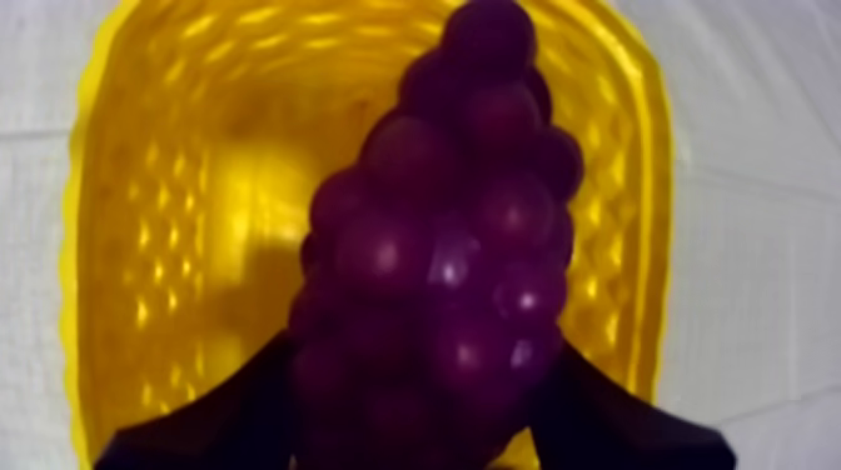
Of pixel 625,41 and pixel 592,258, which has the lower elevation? pixel 592,258
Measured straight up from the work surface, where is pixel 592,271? approximately 2.5 inches
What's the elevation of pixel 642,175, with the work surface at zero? approximately 3.4 inches
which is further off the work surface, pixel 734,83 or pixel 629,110 pixel 629,110
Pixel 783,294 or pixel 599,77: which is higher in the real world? pixel 599,77
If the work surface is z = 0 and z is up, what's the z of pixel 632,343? approximately 3.4 inches
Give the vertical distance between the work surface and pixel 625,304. approximately 3.2 inches
